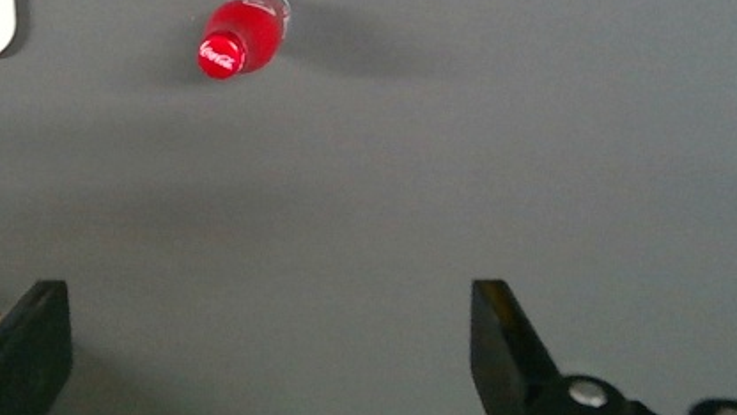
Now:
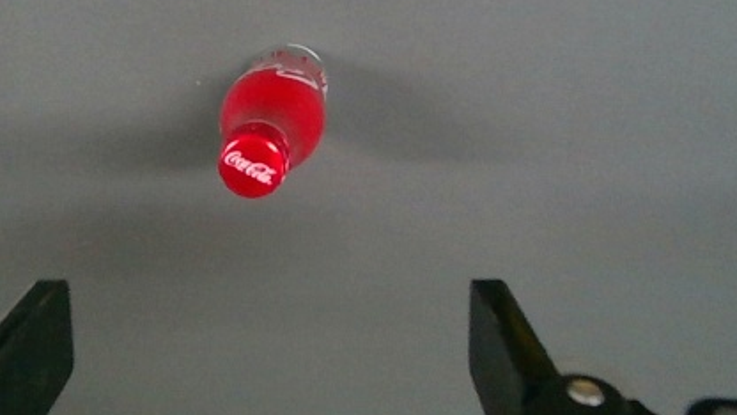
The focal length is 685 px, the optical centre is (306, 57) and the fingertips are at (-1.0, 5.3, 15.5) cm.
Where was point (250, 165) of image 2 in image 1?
[218, 56]
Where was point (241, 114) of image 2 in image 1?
[216, 27]
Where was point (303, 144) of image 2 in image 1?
[261, 49]
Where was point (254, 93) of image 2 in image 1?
[225, 14]
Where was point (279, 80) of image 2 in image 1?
[244, 7]
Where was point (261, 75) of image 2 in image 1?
[232, 4]
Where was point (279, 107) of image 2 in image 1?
[243, 23]
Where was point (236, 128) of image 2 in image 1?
[210, 34]
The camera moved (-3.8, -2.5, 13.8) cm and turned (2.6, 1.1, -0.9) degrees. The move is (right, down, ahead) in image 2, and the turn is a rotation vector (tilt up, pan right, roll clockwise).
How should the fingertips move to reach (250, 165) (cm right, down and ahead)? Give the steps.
In image 1: (218, 56)
Lens distortion: small
Without the rotation = (218, 56) rotated by (-2.6, -1.1, 0.9) degrees = (204, 86)
Shift in y = 86 − 165 = -79 px
Pixels from centre = 86 − 57 = 29 px
Depth = (focal length × move down − pixels from centre × move ahead) / shift = (685 × (-2.5) − 29 × 13.8) / (-79) = (-1712.5 − 400.2) / (-79) = -2112.7 / (-79) = 26.7 cm
Right of the camera = (x − centre x) × depth / focal length = (250 − 306) × 26.7 / 685 = -2.2 cm
Down from the camera = (y − centre y) × depth / focal length = (165 − 57) × 26.7 / 685 = 4.2 cm
Offset = (right, down, depth) − fingertips = (-2.2, 4.2, 26.7) − (-1.0, 5.3, 15.5) = (-1.2, -1.1, 11.2) cm
Between the fingers? no
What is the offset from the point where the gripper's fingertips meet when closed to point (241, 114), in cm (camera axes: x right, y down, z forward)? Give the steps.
In image 1: (216, 27)
Lens distortion: small
Without the rotation = (216, 27) rotated by (-2.6, -1.1, 0.9) degrees = (203, 57)
Shift in y = 57 − 114 = -57 px
Pixels from centre = 57 − 57 = 0 px
Depth = (focal length × move down − pixels from centre × move ahead) / shift = (685 × (-2.5) − 0 × 13.8) / (-57) = (-1712.5 − 0) / (-57) = -1712.5 / (-57) = 30.0 cm
Right of the camera = (x − centre x) × depth / focal length = (241 − 306) × 30.0 / 685 = -2.8 cm
Down from the camera = (y − centre y) × depth / focal length = (114 − 57) × 30.0 / 685 = 2.5 cm
Offset = (right, down, depth) − fingertips = (-2.8, 2.5, 30.0) − (-1.0, 5.3, 15.5) = (-1.8, -2.8, 14.5) cm
Between the fingers? no
